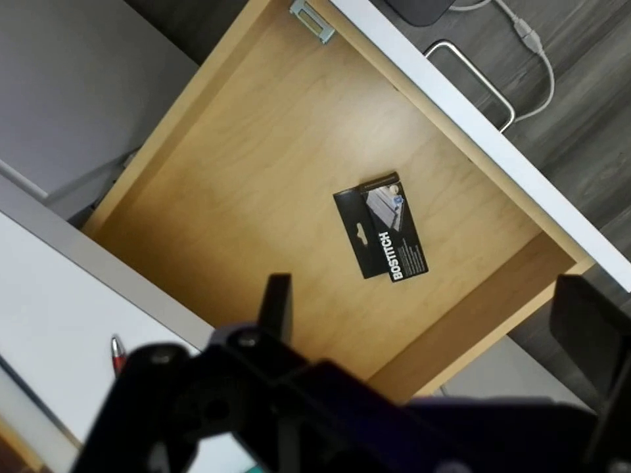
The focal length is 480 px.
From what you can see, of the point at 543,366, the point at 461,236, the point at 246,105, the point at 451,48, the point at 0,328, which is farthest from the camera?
the point at 543,366

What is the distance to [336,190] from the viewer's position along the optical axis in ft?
1.691

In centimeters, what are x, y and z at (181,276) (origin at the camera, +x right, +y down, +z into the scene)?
(-15.6, 4.6, 56.6)

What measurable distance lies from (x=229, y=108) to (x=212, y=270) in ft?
0.610

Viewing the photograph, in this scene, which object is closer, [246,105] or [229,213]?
[246,105]

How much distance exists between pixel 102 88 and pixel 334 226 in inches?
15.01

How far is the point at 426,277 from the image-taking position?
0.552m

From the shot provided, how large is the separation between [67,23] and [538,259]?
726mm

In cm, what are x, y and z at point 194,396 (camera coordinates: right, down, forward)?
(-2.7, 3.7, 11.1)

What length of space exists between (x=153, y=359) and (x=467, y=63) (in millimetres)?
1277

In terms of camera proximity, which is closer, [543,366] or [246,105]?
[246,105]

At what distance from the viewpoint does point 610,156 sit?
1306mm

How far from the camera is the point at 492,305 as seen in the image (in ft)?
1.693

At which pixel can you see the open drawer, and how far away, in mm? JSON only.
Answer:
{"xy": [274, 157], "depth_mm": 505}

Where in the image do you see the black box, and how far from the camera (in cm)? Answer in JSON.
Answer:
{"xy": [378, 226], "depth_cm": 50.7}

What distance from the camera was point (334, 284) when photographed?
0.561m

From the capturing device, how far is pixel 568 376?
1.572m

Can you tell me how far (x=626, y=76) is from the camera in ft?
4.024

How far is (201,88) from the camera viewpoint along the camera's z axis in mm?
415
